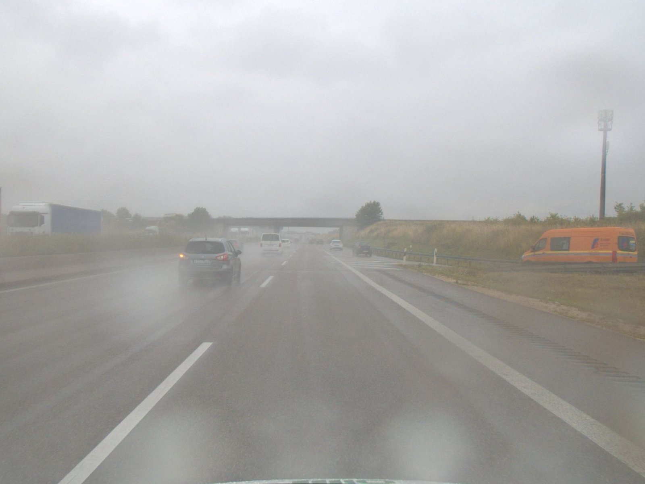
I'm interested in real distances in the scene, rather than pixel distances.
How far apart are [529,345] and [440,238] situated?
206 feet

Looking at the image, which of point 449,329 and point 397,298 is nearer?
point 449,329

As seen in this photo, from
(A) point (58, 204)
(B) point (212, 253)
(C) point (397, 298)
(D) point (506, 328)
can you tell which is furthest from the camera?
(A) point (58, 204)

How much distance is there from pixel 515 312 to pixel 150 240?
3224 centimetres

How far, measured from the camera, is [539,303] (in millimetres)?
16453

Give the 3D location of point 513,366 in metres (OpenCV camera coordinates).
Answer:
(2.39, 1.49, 8.23)

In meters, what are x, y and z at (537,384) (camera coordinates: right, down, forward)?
(2.32, 1.46, 7.07)

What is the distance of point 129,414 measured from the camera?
5.67 m

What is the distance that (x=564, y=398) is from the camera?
6.44 meters

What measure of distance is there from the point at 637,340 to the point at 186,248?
12789 mm

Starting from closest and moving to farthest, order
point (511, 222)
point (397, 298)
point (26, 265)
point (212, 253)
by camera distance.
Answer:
point (397, 298) → point (212, 253) → point (26, 265) → point (511, 222)

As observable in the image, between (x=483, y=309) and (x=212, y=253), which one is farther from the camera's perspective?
(x=212, y=253)

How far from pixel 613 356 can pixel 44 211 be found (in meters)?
51.3

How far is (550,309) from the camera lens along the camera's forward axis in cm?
1507

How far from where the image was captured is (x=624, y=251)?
34.2 metres

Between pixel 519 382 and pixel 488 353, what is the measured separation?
186 cm

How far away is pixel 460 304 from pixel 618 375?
329 inches

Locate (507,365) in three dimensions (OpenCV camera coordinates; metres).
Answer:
(2.32, 1.47, 8.20)

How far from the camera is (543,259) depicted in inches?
1522

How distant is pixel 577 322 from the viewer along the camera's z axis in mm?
12615

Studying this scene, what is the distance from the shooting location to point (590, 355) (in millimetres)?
8968

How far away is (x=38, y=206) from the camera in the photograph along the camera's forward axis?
53735 mm

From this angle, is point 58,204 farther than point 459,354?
Yes
